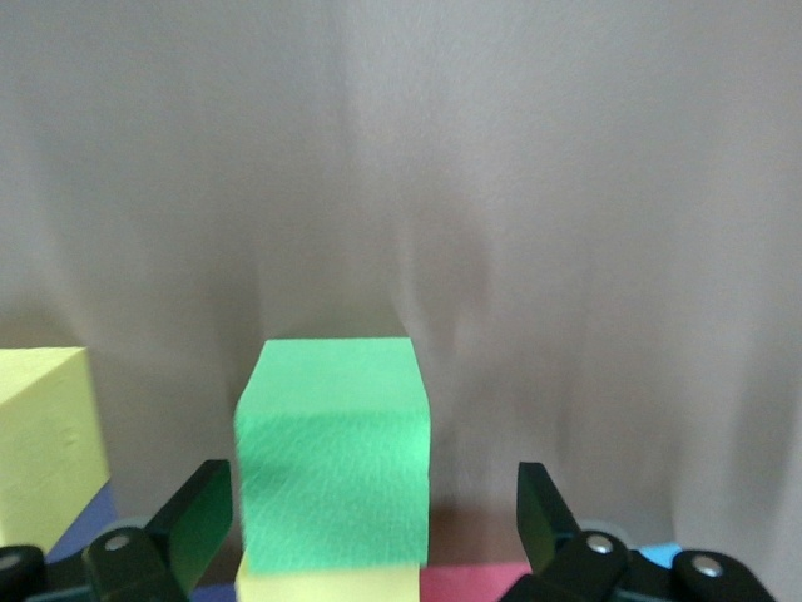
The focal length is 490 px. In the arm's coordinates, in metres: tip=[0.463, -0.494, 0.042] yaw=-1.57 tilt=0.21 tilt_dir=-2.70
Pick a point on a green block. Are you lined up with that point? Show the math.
Green block: at (333, 458)
Spot straight below the gripper: (374, 490)
Gap right in the picture ≈ -0.012 m
Gap up in the picture ≈ 0.022 m
Picture right, in the arm's axes = (cos(yaw), sin(yaw)) = (cos(-1.57), sin(-1.57)) = (0.001, -1.000)
Picture up, in the arm's axes = (-sin(yaw), cos(yaw)) = (1.000, 0.001)
Move = gap right × picture right + gap up × picture up = -0.012 × (0.001, -1.000) + 0.022 × (1.000, 0.001) = (0.022, 0.012) m
Target = tip + move = (0.463, -0.494) + (0.022, 0.012) = (0.485, -0.482) m
Distance to move = √(0.022² + 0.012²) = 0.025 m
Lined up (within 0.02 m)? 0.025 ≥ 0.02, so no
